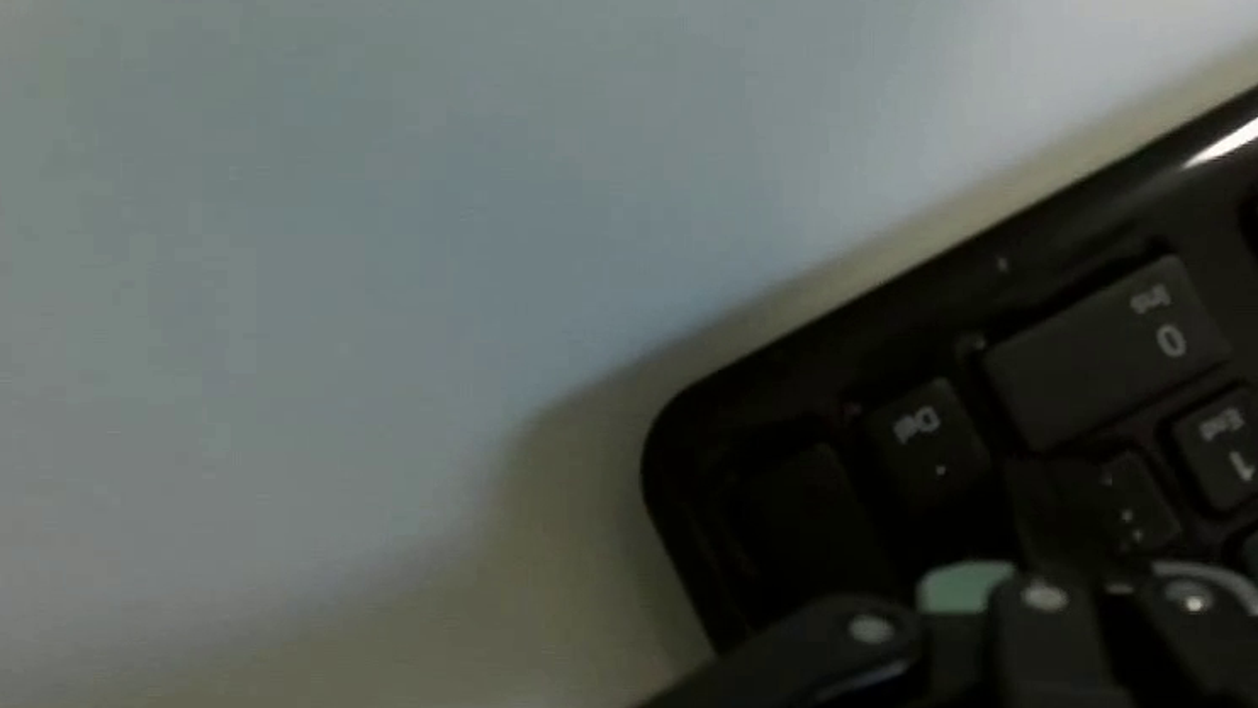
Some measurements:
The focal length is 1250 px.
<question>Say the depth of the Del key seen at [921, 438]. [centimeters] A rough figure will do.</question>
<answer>Its depth is about 17 centimeters.</answer>
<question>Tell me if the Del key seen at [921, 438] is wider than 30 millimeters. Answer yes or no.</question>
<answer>no</answer>
